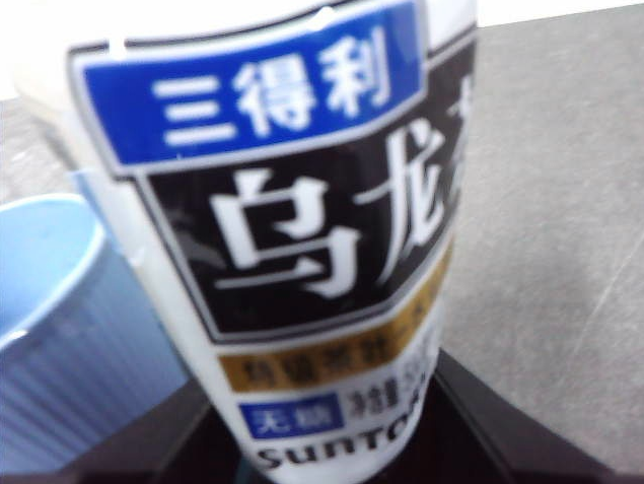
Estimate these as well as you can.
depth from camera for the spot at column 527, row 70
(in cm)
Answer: 41.7 cm.
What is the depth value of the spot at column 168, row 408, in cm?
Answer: 8.5 cm.
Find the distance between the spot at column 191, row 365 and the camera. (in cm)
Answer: 6.9 cm.
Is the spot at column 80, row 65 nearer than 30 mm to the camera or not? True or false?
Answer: False.
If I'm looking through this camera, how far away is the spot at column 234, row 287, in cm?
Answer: 5.7 cm.
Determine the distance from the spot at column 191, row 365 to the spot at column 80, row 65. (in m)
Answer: 0.043 m.
